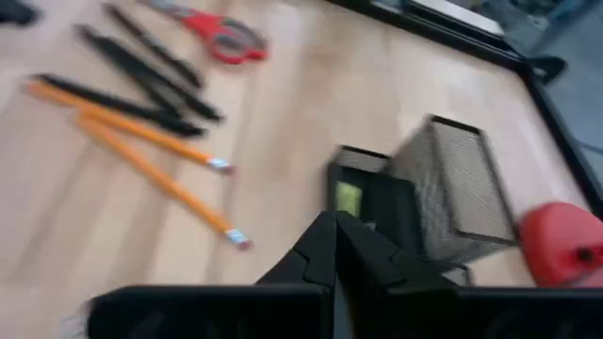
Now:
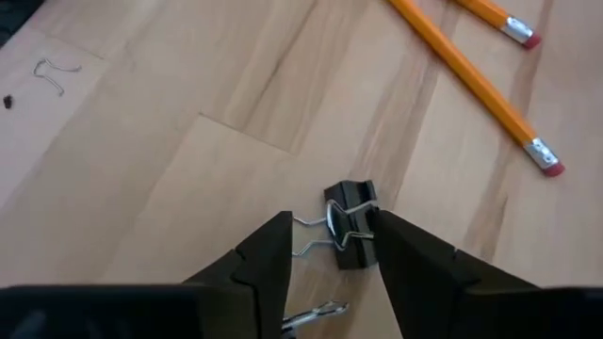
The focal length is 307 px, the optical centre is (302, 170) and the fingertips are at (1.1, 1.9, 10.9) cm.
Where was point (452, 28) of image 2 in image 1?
[177, 172]
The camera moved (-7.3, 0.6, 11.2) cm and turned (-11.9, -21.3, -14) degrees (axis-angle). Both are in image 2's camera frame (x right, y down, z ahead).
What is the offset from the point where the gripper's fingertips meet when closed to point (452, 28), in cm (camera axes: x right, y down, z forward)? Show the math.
Match in image 1: (177, 172)
Lens distortion: small
Without the rotation = (177, 172) rotated by (11.9, 21.3, 14) degrees = (306, 94)
Disparity in x = 306 - 452 = -146 px
Pixels from centre = 306 - 302 = 4 px
Depth = (focal length * move right - pixels from centre * move ahead) / disparity = (307 * (-7.3) - 4 * 11.2) / (-146) = (-2241.1 - 44.8) / (-146) = -2285.9 / (-146) = 15.7 cm
Right of the camera = (x - centre x) * depth / focal length = (452 - 302) * 15.7 / 307 = 7.7 cm
Down from the camera = (y - centre y) * depth / focal length = (28 - 170) * 15.7 / 307 = -7.3 cm
From the fingertips = (right, down, depth) - fingertips = (7.7, -7.3, 15.7) - (1.1, 1.9, 10.9) = (6.6, -9.2, 4.8) cm
Between the fingers? no
